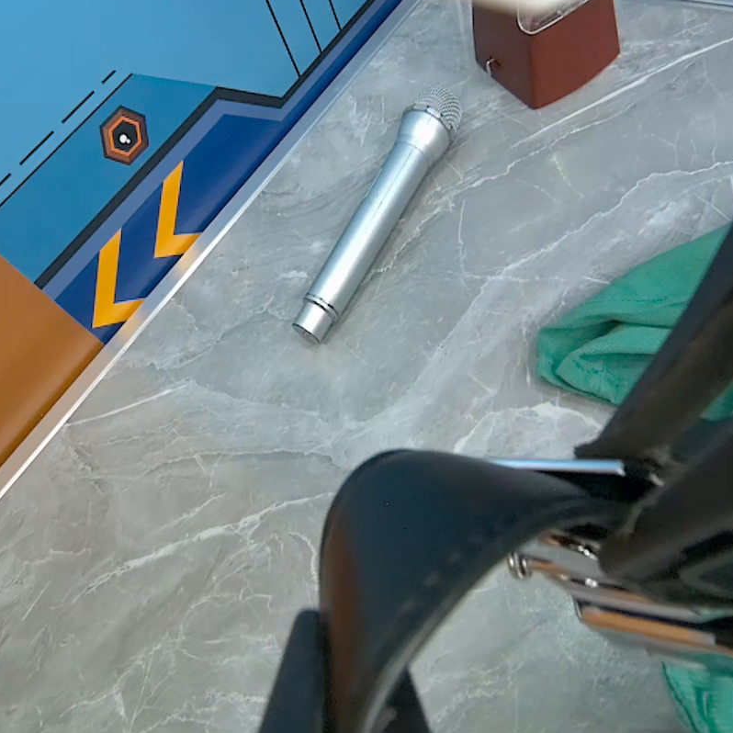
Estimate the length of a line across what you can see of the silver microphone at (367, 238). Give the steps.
True size ≈ 23.5 cm
Endpoints: (312, 342), (446, 91)
Apparent size = √((446 − 312)² + (342 − 91)²) = 285 px
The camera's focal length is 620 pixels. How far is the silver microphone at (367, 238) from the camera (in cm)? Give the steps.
Distance = focal length × true size / apparent size = 620 × 23.5 / 285 = 51.1 cm
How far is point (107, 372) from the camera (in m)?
0.540
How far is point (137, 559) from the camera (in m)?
0.438
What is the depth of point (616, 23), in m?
0.572
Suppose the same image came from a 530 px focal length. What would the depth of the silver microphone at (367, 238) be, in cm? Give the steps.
Distance = focal length × true size / apparent size = 530 × 23.5 / 285 = 43.7 cm
